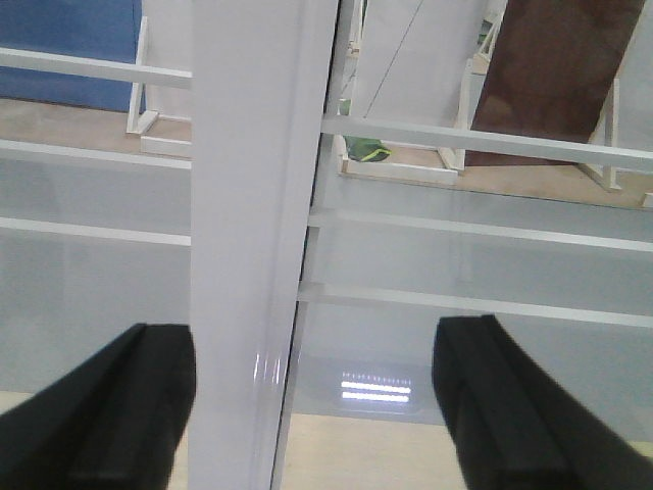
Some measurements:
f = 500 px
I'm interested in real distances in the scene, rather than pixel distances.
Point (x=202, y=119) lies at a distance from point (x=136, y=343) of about 9 in.
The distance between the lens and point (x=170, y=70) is 13 in.
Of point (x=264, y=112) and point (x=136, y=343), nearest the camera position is point (x=136, y=343).
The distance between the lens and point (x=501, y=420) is 3 in.
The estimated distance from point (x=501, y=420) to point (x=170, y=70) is 12 in.
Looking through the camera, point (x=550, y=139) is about 14 in away.
